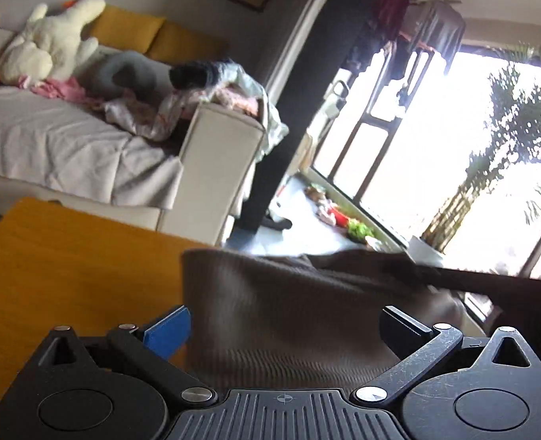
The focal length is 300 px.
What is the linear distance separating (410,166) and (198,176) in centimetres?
237.4

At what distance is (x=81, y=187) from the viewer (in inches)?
32.17

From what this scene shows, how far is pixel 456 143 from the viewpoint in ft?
7.045

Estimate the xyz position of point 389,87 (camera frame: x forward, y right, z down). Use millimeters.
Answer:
(3028, 1369, -1573)

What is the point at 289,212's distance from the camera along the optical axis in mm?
2542

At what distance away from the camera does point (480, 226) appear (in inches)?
70.08

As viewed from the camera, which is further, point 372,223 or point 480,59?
point 372,223

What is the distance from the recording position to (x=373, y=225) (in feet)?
9.151

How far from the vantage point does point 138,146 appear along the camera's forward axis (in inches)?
34.40

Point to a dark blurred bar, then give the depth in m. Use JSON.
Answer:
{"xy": [480, 278], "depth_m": 0.150}

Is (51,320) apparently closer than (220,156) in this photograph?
Yes

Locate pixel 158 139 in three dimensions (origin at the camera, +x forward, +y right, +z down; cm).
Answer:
(92.9, -37.9, -27.6)

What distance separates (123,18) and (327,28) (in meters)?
1.077

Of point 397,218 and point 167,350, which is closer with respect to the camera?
point 167,350

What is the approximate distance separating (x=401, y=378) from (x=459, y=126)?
277.1cm

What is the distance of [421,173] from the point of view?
2.499 meters

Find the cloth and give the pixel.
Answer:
(283, 312)

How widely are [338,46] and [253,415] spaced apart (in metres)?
1.648

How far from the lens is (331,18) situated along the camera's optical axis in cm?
125.8
